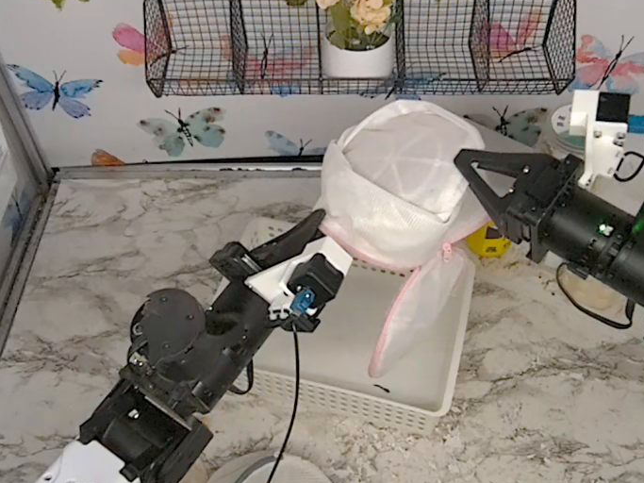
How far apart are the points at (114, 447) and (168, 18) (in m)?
0.659
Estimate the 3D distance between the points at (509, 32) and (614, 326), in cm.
59.0
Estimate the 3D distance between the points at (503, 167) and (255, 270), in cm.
22.7
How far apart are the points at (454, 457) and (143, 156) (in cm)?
75.0
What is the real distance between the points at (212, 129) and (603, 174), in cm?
79.6
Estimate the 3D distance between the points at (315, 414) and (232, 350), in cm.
37.8
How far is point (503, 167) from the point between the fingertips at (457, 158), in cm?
4.0
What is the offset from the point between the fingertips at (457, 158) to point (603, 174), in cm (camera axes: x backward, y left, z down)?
3.3, -11.4, 1.8
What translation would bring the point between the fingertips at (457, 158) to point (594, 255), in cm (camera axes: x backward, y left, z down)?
7.2, -9.3, 8.2
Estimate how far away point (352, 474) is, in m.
0.901
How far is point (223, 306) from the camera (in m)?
0.603
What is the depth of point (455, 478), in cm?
90.0
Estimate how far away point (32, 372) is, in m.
0.994
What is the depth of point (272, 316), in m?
0.611
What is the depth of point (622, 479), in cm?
90.0
